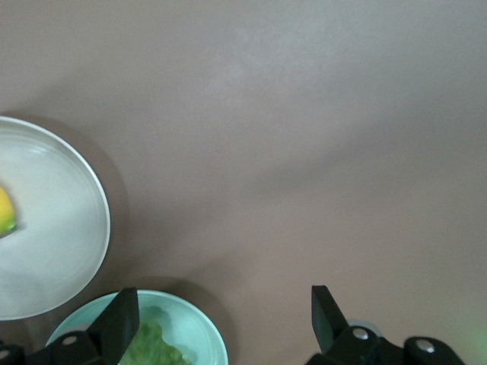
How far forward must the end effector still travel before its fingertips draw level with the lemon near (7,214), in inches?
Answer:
5.2 inches
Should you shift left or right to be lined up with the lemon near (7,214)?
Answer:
left
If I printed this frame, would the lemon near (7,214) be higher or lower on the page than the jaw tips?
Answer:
higher
